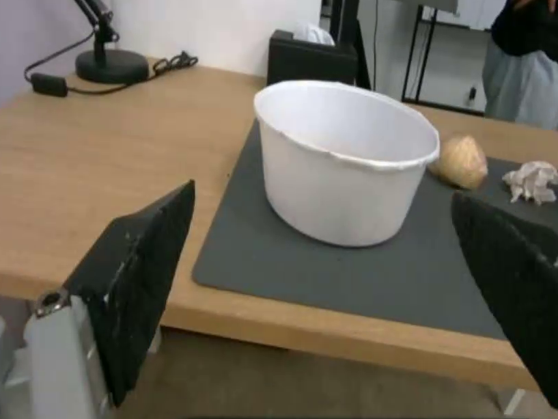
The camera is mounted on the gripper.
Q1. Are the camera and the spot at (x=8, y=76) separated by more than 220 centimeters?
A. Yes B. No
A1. B

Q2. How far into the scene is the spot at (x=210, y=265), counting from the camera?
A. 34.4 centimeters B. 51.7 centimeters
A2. A

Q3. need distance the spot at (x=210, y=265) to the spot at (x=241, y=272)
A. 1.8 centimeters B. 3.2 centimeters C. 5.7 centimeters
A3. B

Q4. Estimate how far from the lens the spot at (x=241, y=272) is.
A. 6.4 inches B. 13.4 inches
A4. B

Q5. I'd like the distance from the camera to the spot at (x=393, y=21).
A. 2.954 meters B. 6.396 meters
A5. A

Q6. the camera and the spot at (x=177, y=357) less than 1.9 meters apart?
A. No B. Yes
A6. B

